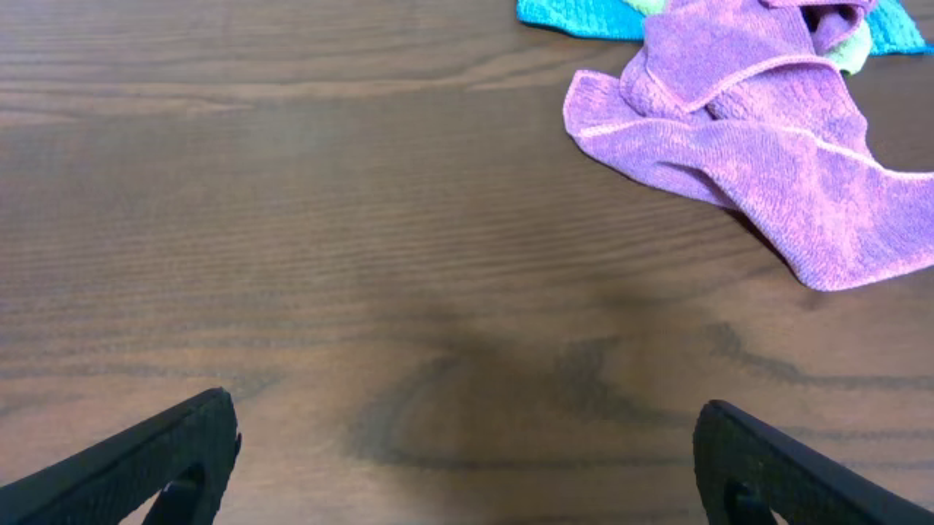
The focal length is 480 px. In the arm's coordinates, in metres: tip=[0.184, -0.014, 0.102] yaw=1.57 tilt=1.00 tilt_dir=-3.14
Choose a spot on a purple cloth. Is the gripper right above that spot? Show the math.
Purple cloth: at (731, 126)
Spot straight below the gripper: (466, 497)
Offset right in the picture ~ 0.135 m
Offset up in the picture ~ 0.165 m
Picture right, in the arm's axes = (cos(yaw), sin(yaw)) = (cos(1.57), sin(1.57)) = (0.001, 1.000)
Picture up, in the arm's axes = (-sin(yaw), cos(yaw)) = (-1.000, 0.001)
Move = offset right * picture right + offset up * picture up = 0.135 * (0.001, 1.000) + 0.165 * (-1.000, 0.001) = (-0.165, 0.135) m
Target = tip + move = (0.184, -0.014) + (-0.165, 0.135) = (0.019, 0.121) m
Length of the move = sqrt((-0.165)**2 + 0.135**2) = 0.213 m
Lined up (within 0.02 m)? 0.213 >= 0.02, so no
